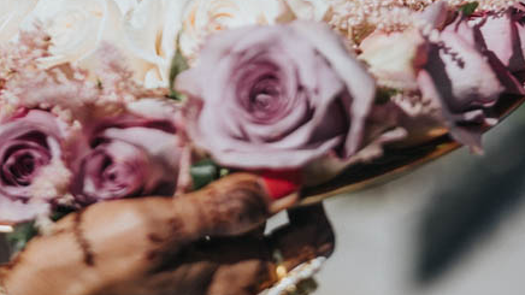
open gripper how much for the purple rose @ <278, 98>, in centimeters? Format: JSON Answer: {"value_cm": 7.1}
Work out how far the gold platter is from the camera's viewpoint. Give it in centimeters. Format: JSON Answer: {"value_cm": 72.4}
